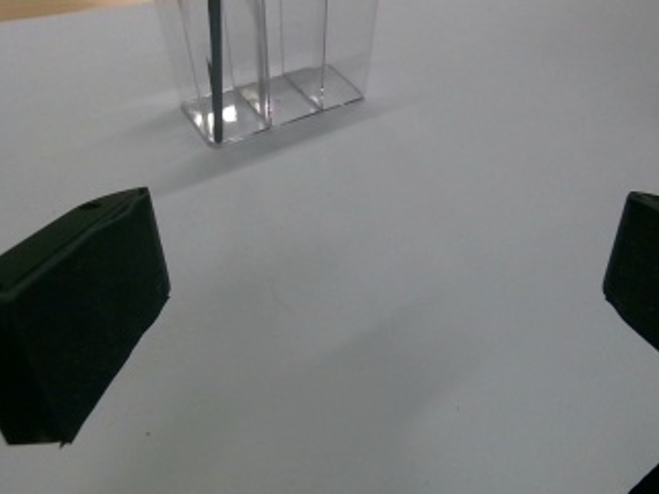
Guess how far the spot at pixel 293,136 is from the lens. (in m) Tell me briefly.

Estimated at 0.311 m.

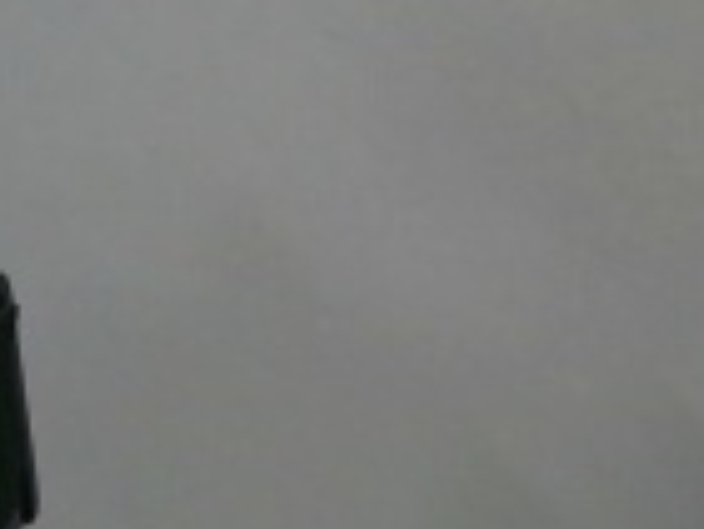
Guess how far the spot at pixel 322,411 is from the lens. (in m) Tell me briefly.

Estimated at 0.145 m.

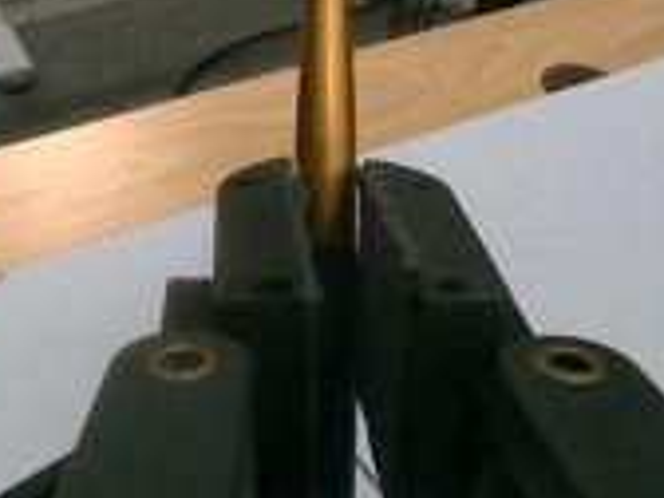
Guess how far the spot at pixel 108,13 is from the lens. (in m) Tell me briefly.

Estimated at 1.693 m.

